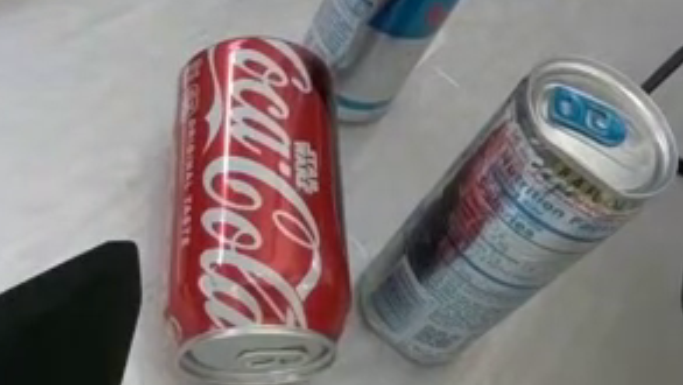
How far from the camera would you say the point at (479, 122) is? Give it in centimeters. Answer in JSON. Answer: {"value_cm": 39.9}
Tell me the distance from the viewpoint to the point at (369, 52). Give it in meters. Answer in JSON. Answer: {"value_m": 0.324}
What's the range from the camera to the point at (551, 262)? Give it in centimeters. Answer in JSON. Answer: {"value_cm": 24.5}
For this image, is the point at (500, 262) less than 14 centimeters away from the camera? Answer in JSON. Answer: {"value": false}
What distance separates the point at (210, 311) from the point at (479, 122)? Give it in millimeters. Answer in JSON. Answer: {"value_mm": 211}
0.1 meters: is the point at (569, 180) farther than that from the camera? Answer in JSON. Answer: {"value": true}
